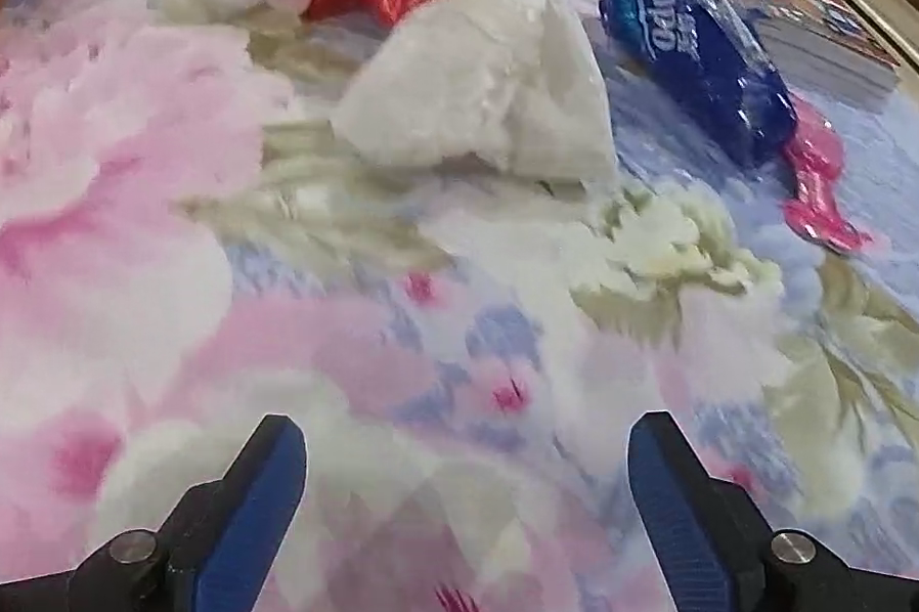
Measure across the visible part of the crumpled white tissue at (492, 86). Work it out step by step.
True size ≈ 7.7 cm
Edge pixels: (339, 139), (592, 53)
Apparent size = √((592 - 339)² + (139 - 53)²) = 267 px
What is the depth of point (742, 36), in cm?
21.9
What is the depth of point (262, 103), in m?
0.191
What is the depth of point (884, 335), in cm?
19.1
